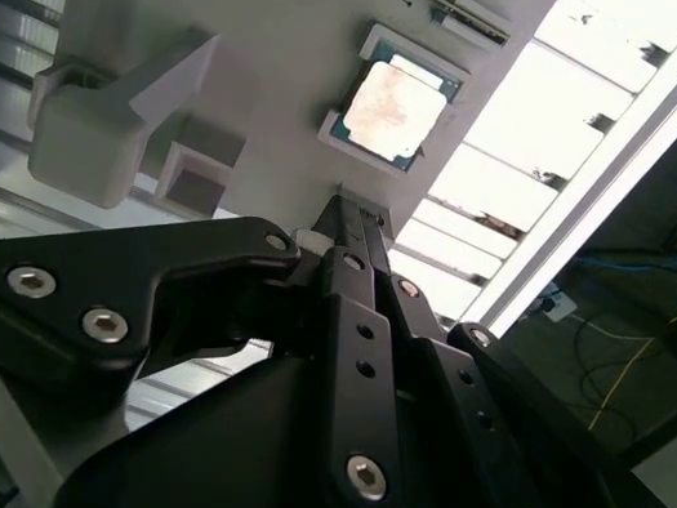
1. i need the depth for the cpu located at <392, 108>
Use inches. No need to be exact.
Depth: 10 inches.
2. please estimate depth for the surface at <642, 433>
Use inches. No need to be exact.
Close to 66 inches.
3. Need the closer of the surface at <329, 48> and the surface at <1, 500> to the camera.
The closer one is the surface at <329, 48>.
4. Which has more distance from the camera: the surface at <166, 283> or the surface at <516, 235>?
The surface at <516, 235> sits farther back.
5. Determine whether the surface at <160, 215> or the surface at <160, 329> is closer to the camera.
The surface at <160, 329> sits closer.
